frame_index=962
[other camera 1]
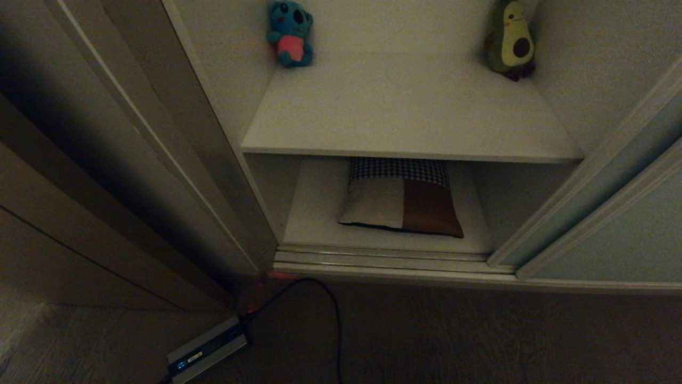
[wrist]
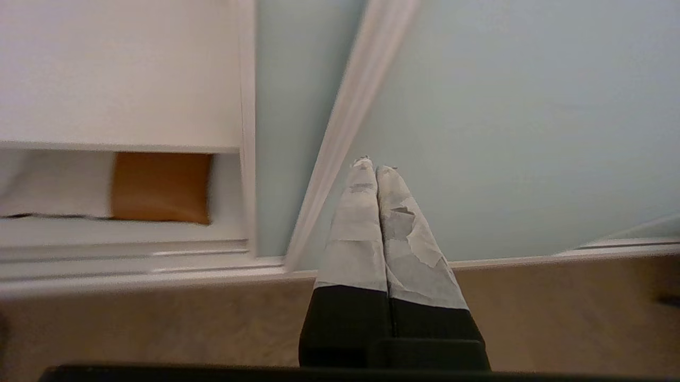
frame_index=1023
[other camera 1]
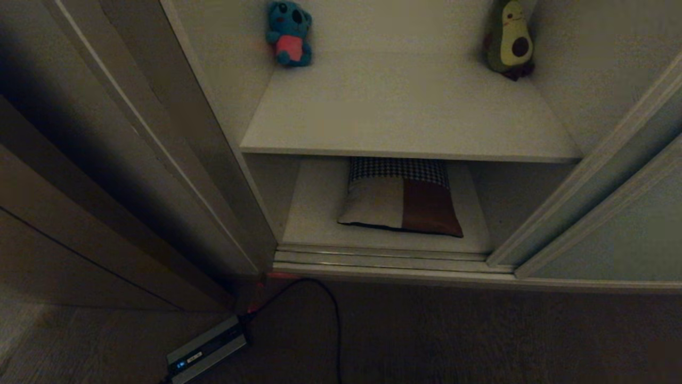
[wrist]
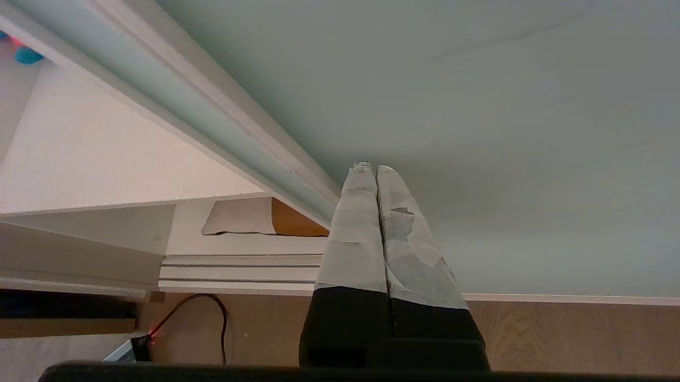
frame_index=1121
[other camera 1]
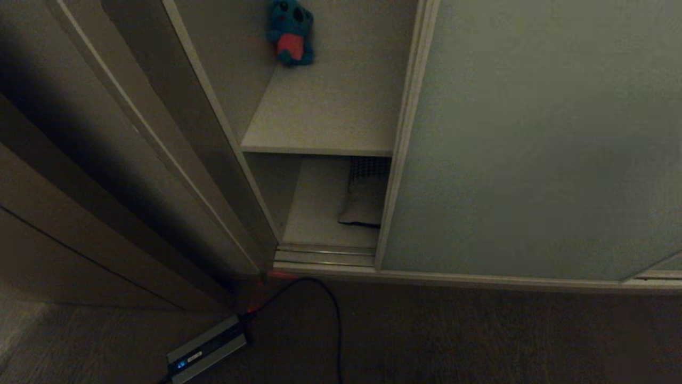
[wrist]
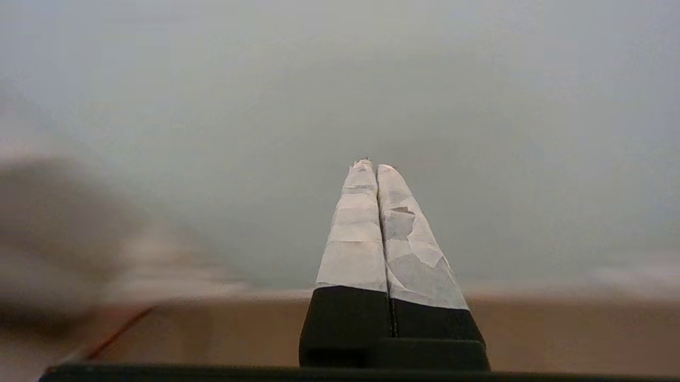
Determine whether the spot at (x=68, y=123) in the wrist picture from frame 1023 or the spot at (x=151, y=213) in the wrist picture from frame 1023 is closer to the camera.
It looks like the spot at (x=68, y=123) in the wrist picture from frame 1023 is nearer.
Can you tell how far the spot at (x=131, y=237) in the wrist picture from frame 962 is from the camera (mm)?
Around 848 mm.
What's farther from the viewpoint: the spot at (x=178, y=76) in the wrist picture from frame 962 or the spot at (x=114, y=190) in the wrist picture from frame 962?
The spot at (x=114, y=190) in the wrist picture from frame 962.
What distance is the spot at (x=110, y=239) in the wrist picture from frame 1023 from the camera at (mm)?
The spot at (x=110, y=239) in the wrist picture from frame 1023 sits about 890 mm away.
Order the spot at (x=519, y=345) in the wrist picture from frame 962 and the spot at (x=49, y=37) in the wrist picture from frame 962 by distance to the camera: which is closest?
The spot at (x=49, y=37) in the wrist picture from frame 962 is closer.
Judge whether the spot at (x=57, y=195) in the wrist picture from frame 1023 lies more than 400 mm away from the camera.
yes
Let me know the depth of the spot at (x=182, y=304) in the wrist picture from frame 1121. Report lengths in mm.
Around 950 mm.
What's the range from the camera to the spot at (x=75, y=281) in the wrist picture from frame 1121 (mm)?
About 774 mm from the camera.
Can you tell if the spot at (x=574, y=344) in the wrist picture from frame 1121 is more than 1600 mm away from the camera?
no
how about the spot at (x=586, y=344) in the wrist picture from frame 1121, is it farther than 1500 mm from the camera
no
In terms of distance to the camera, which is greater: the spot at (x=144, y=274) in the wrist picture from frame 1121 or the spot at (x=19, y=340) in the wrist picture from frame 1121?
It would be the spot at (x=144, y=274) in the wrist picture from frame 1121.
